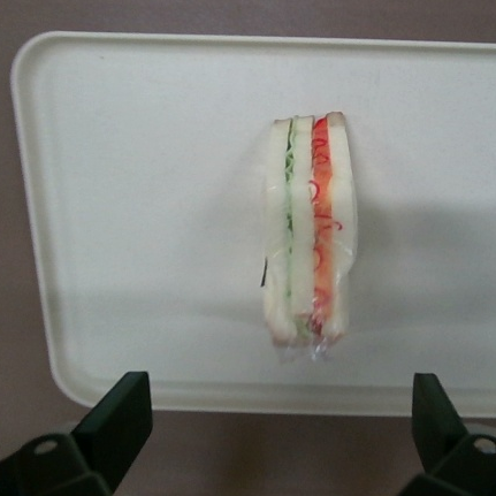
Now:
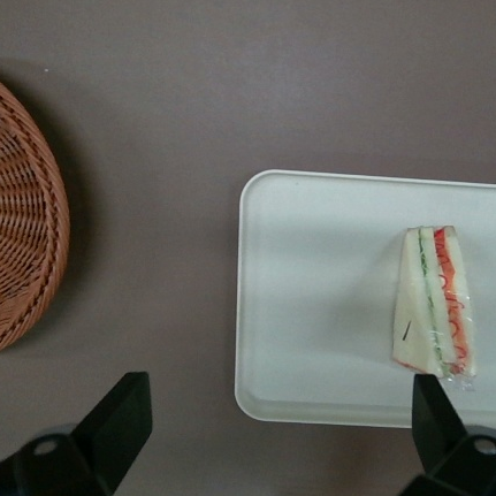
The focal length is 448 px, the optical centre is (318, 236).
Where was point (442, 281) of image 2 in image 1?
[312, 190]
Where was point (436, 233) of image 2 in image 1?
[316, 123]
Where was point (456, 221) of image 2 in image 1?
[347, 104]
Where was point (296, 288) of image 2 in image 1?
[122, 218]
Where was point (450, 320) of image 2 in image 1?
[315, 247]
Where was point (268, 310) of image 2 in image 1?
[88, 252]
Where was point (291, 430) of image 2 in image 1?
hidden
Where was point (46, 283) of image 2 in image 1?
out of view
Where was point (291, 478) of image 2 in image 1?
[155, 482]
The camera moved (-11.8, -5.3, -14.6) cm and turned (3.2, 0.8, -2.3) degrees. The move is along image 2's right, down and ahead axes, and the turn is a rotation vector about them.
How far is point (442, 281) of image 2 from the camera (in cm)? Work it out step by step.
In image 1: (312, 190)
Lens distortion: small
Corrected for the turn = (312, 190) rotated by (-3.2, -0.8, 2.3) degrees = (307, 215)
Shift in x = 307 − 442 = -135 px
Pixels from centre = 307 − 318 = -11 px
Depth = (focal length × move right − pixels from centre × move ahead) ÷ shift = (448 × (-11.8) − (-11) × (-14.6)) ÷ (-135) = (-5286.4 − 160.6) ÷ (-135) = -5447 ÷ (-135) = 40.3 cm
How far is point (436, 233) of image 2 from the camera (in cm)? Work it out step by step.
In image 1: (316, 123)
Lens distortion: small
Corrected for the turn = (316, 123) rotated by (-3.2, -0.8, 2.3) degrees = (314, 149)
Shift in x = 314 − 436 = -122 px
Pixels from centre = 314 − 318 = -4 px
Depth = (focal length × move right − pixels from centre × move ahead) ÷ shift = (448 × (-11.8) − (-4) × (-14.6)) ÷ (-122) = (-5286.4 − 58.4) ÷ (-122) = -5344.8 ÷ (-122) = 43.8 cm
